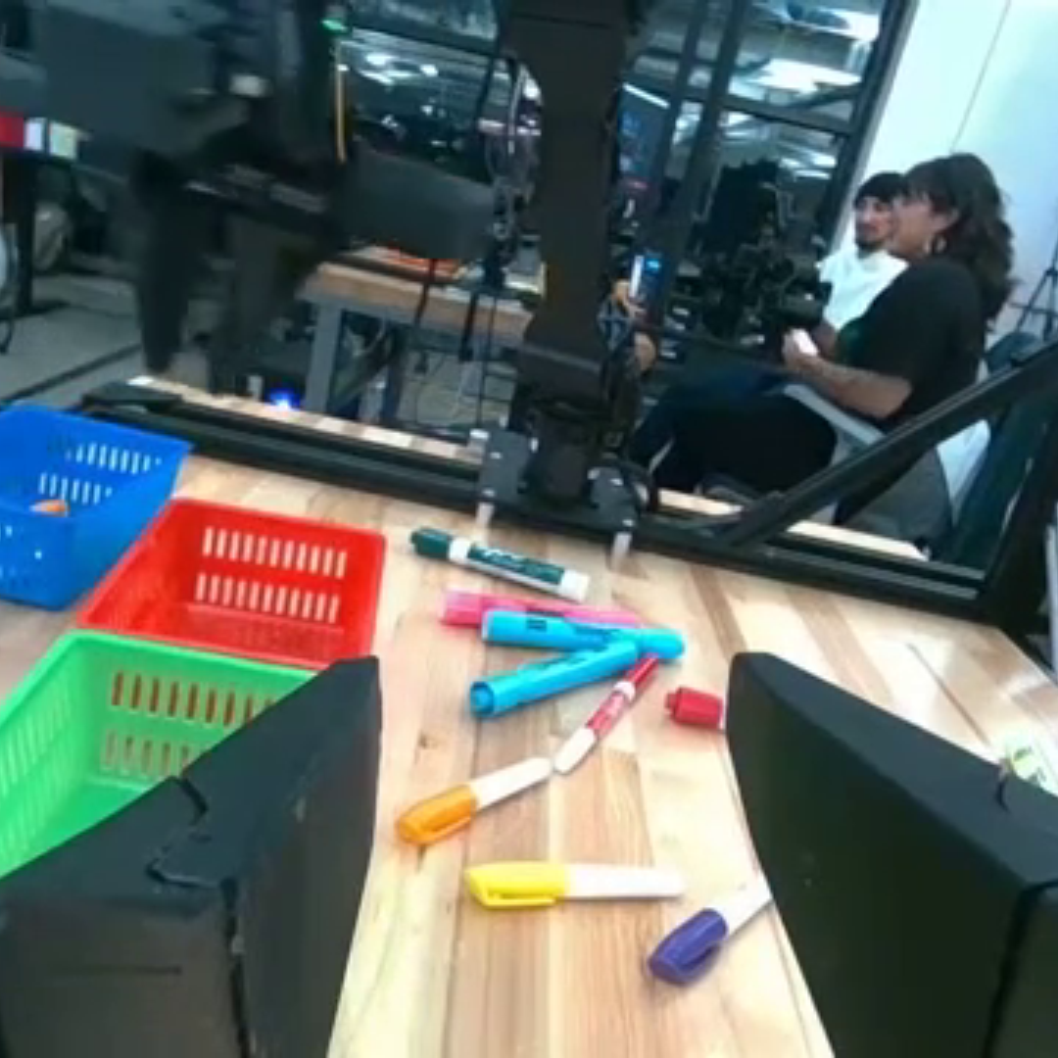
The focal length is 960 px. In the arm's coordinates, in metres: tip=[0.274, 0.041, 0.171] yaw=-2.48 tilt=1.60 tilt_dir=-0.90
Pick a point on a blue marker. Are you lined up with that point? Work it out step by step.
Blue marker: at (501, 692)
Spot straight below the gripper: below the image
Gap right in the image ≈ 0.025 m
Gap up in the image ≈ 0.322 m
Image right, in the arm's axes = (cos(yaw), sin(yaw)) = (cos(-2.48), sin(-2.48)) = (-0.789, -0.614)
Image up, in the arm's axes = (-sin(yaw), cos(yaw)) = (0.614, -0.789)
Move = gap right × image right + gap up × image up = 0.025 × (-0.789, -0.614) + 0.322 × (0.614, -0.789) = (0.178, -0.269) m
New position = tip + move = (0.274, 0.041) + (0.178, -0.269) = (0.452, -0.228) m
Distance to move = √(0.178² + (-0.269)²) = 0.323 m
Lined up (within 0.02 m)? 0.323 ≥ 0.02, so no
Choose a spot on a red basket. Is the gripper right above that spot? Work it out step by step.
Red basket: at (239, 583)
Spot straight below the gripper: below the image
Gap right in the image ≈ -0.118 m
Gap up in the image ≈ 0.377 m
Image right, in the arm's axes = (cos(yaw), sin(yaw)) = (cos(-2.48), sin(-2.48)) = (-0.789, -0.614)
Image up, in the arm's axes = (-sin(yaw), cos(yaw)) = (0.614, -0.789)
Move = gap right × image right + gap up × image up = -0.118 × (-0.789, -0.614) + 0.377 × (0.614, -0.789) = (0.325, -0.225) m
New position = tip + move = (0.274, 0.041) + (0.325, -0.225) = (0.599, -0.184) m
Distance to move = √(0.325² + (-0.225)²) = 0.395 m
Lined up (within 0.02 m)? 0.395 ≥ 0.02, so no
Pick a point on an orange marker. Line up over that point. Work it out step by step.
Orange marker: at (442, 812)
Spot straight below the gripper: below the image
Gap right in the image ≈ 0.001 m
Gap up in the image ≈ 0.227 m
Image right, in the arm's axes = (cos(yaw), sin(yaw)) = (cos(-2.48), sin(-2.48)) = (-0.789, -0.614)
Image up, in the arm's axes = (-sin(yaw), cos(yaw)) = (0.614, -0.789)
Move = gap right × image right + gap up × image up = 0.001 × (-0.789, -0.614) + 0.227 × (0.614, -0.789) = (0.139, -0.180) m
New position = tip + move = (0.274, 0.041) + (0.139, -0.180) = (0.413, -0.139) m
Distance to move = √(0.139² + (-0.180)²) = 0.227 m
Lined up before the move (within 0.02 m)? 0.227 ≥ 0.02, so no
